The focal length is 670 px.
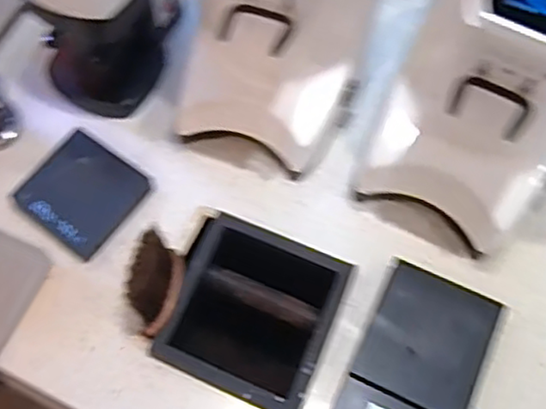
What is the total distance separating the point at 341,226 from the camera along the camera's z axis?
0.778 m

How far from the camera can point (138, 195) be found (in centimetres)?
75.9

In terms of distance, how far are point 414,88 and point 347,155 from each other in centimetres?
11.2

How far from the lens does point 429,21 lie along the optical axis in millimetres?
694

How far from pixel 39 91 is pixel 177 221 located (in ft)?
0.792

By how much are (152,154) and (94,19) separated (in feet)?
0.596

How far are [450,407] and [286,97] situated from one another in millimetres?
357

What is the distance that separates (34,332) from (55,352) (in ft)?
0.109

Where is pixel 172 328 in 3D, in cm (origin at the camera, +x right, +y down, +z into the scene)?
(-10.8, 13.1, 69.6)

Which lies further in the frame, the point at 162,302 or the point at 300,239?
the point at 300,239

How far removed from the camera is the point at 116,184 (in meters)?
0.757

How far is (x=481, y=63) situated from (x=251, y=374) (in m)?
0.423

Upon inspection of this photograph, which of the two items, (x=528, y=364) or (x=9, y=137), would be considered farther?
(x=9, y=137)

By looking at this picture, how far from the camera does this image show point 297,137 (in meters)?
0.747

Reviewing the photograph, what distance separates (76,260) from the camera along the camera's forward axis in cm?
72.5

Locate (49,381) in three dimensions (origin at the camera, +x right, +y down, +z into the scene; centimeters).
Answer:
(-23.5, 18.5, 67.3)

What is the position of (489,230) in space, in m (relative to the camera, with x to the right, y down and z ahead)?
(0.214, 0.027, 0.712)

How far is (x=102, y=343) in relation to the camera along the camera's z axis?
2.269 feet

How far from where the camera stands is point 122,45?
2.575 feet

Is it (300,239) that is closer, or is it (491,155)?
(491,155)

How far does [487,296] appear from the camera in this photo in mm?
710
